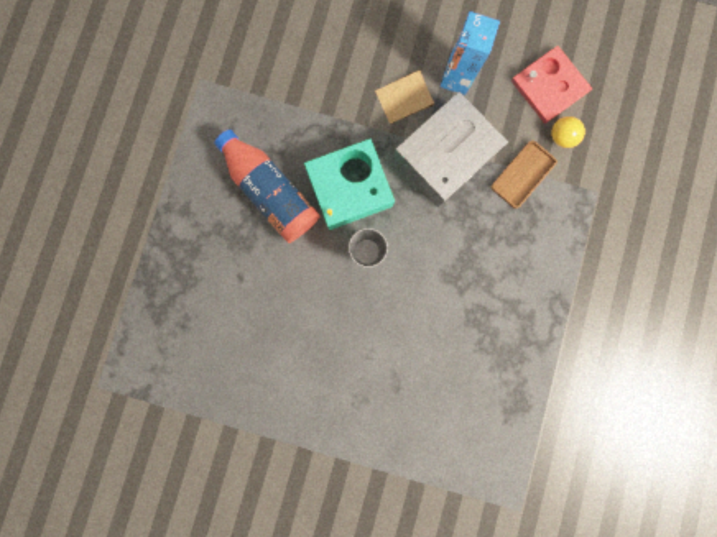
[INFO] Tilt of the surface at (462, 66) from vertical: 0°
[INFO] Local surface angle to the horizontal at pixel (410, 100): 10°
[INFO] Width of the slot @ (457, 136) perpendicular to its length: 2 centimetres
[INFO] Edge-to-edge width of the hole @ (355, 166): 4 centimetres
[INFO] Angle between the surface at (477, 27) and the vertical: 90°
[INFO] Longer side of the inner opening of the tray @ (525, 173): 9 centimetres
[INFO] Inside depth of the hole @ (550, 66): 1 centimetre
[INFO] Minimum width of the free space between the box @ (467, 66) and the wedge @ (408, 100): 2 centimetres
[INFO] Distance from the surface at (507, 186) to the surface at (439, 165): 12 centimetres
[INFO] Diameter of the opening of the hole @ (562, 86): 2 centimetres
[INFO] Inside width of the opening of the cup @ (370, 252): 5 centimetres
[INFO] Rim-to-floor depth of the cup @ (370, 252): 7 centimetres
